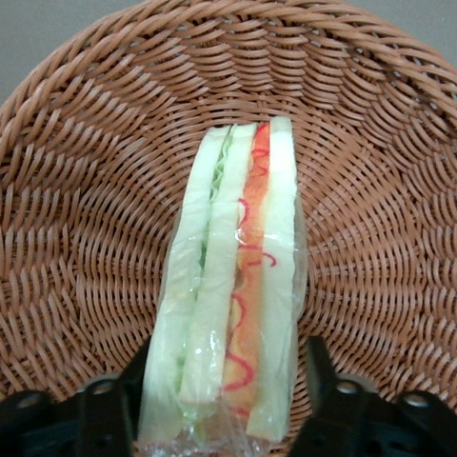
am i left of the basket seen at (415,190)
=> yes
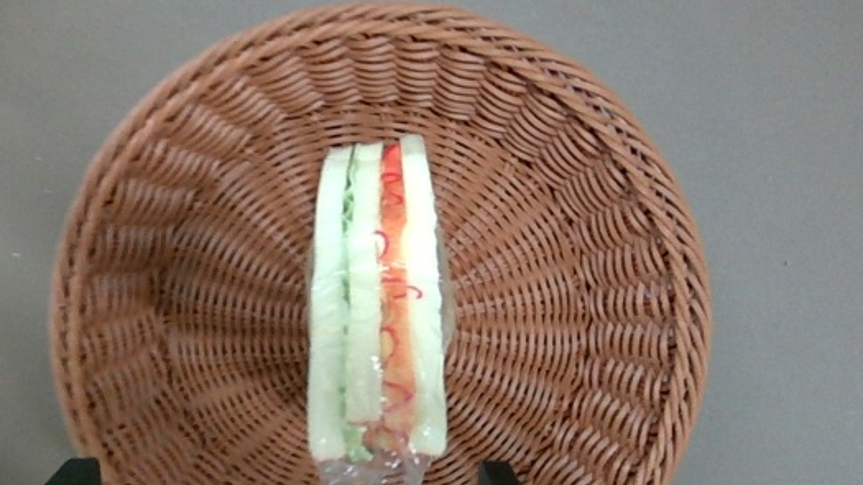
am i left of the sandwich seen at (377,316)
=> yes
